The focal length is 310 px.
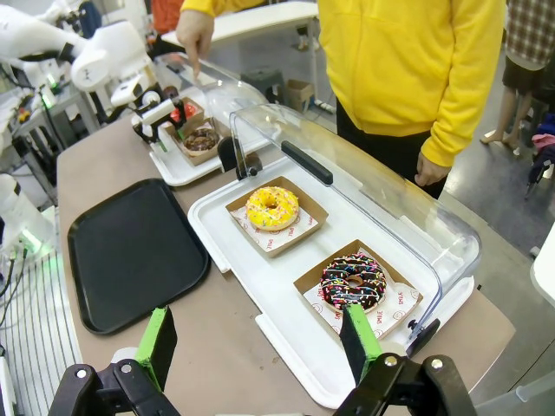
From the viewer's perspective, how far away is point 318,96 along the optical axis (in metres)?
2.354

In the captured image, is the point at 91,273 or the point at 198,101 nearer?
the point at 91,273

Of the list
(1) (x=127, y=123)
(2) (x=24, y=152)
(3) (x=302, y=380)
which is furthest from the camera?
(2) (x=24, y=152)

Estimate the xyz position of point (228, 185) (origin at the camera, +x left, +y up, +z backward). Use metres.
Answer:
(0.100, 0.057, -0.625)

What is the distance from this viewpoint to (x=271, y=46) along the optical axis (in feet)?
7.073

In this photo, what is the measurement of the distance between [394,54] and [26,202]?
3.462 ft

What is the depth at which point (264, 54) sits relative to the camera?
2.183m

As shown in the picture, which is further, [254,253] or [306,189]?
[306,189]

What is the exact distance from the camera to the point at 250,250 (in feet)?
1.732

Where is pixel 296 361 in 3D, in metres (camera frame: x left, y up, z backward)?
(-0.024, -0.192, -0.377)

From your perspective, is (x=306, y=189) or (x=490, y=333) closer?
(x=490, y=333)

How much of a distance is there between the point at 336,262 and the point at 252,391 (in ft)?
0.721

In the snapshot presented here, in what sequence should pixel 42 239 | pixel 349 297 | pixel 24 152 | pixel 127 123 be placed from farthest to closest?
1. pixel 24 152
2. pixel 127 123
3. pixel 42 239
4. pixel 349 297

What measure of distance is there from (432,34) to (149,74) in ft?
1.922

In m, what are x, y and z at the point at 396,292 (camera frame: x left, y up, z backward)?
(-0.174, -0.115, -0.430)

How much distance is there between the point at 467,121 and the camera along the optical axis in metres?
0.478

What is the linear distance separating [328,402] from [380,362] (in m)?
0.308

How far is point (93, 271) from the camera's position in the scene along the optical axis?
1.772 feet

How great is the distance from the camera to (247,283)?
48.2cm

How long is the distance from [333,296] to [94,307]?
16.39 inches

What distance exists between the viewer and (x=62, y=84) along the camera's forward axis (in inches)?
65.79

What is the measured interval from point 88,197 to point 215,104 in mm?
416

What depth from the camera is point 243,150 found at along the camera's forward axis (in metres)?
0.604
